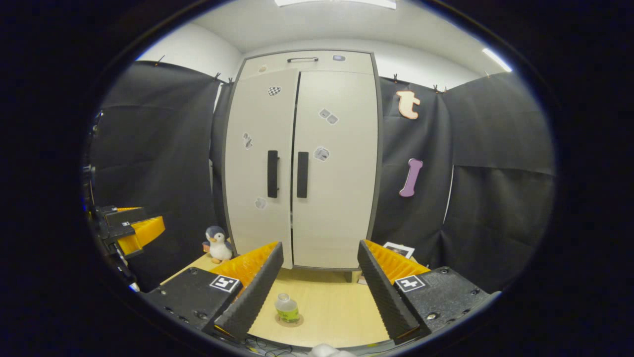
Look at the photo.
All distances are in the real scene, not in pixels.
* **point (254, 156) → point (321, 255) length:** 42.8cm.
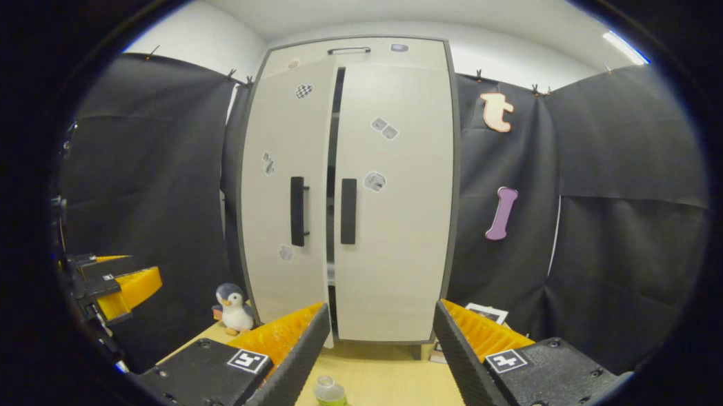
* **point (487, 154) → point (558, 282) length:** 87.1cm.
